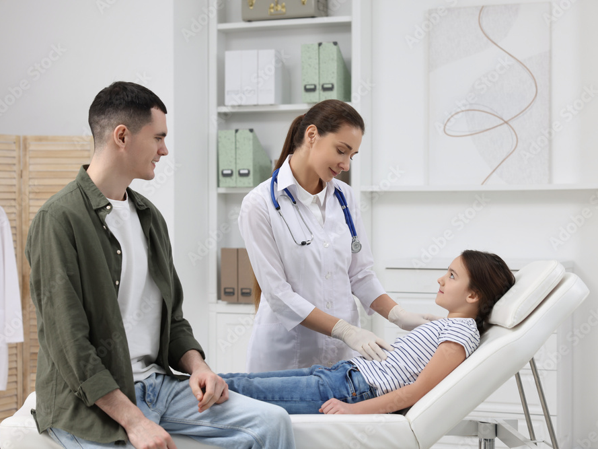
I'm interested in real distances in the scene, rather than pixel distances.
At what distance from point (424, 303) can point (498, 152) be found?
38.1 inches

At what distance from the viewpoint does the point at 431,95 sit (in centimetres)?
332

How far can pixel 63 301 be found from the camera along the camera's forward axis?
48.6 inches

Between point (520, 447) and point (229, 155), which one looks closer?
point (520, 447)

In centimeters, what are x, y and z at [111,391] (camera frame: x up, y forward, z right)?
(-35, 124, -40)

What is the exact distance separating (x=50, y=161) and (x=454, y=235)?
2180mm

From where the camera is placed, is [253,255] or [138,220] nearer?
[138,220]

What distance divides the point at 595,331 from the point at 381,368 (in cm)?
191

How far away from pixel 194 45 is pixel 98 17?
52 centimetres

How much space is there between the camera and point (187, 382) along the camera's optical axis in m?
1.48

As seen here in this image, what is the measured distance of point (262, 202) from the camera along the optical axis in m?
1.87

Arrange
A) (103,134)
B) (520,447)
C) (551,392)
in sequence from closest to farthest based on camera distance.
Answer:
(103,134), (520,447), (551,392)

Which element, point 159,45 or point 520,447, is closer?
point 520,447

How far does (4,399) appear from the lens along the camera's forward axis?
9.46 ft

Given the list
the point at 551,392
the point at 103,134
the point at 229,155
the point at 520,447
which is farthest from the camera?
the point at 229,155

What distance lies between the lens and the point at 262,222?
1849mm

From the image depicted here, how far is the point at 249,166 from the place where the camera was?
3316mm

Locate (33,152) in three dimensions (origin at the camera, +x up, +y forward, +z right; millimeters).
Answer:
(363, 2947, -1339)

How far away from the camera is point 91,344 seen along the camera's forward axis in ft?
4.15

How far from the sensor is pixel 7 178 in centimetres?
292

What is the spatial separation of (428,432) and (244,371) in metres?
2.01

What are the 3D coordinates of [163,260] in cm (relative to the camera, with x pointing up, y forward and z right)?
(-9, 147, -34)

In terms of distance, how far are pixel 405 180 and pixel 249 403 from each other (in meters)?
2.21
